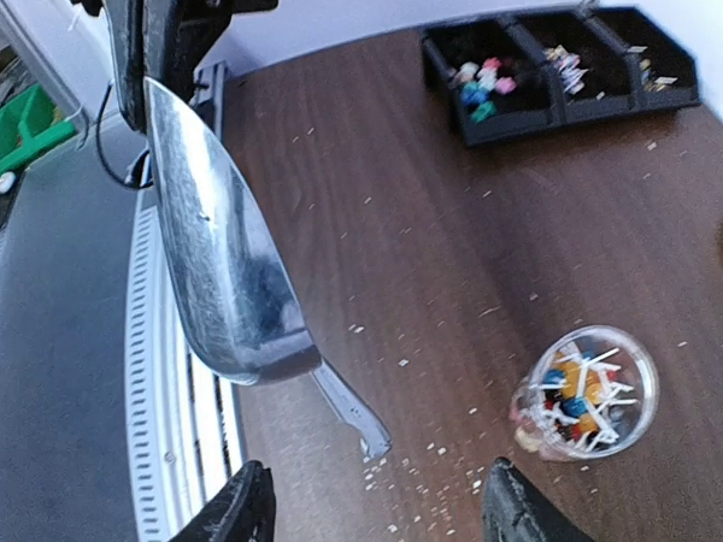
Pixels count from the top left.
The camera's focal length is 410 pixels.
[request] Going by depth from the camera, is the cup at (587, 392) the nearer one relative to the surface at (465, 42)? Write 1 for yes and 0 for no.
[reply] 1
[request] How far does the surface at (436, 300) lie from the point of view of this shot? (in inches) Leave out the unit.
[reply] 14.3
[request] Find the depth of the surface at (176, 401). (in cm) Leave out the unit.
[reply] 35.8
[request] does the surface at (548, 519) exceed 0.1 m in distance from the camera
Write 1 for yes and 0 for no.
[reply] 0
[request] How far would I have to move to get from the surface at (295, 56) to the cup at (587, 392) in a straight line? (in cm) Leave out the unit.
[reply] 62.6
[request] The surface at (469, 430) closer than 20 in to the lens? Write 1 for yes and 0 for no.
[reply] 1
